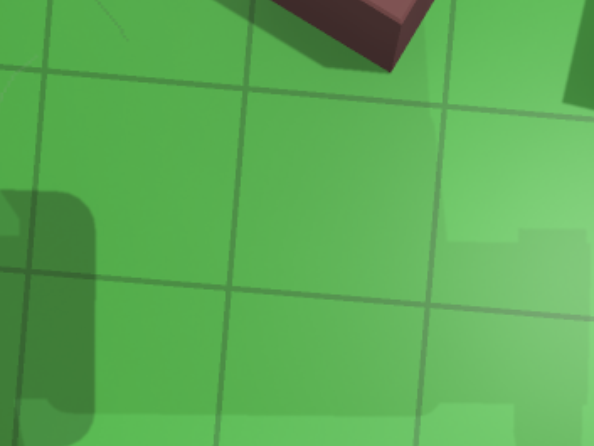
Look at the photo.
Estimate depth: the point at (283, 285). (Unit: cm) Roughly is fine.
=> around 16 cm
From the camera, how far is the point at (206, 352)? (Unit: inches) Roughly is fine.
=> around 6 in
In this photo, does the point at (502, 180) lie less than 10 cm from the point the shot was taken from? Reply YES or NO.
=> NO
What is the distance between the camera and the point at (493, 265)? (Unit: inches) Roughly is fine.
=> around 6 in
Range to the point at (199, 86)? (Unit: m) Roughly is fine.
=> around 0.16 m
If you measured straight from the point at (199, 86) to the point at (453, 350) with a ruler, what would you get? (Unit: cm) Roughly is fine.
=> around 6 cm
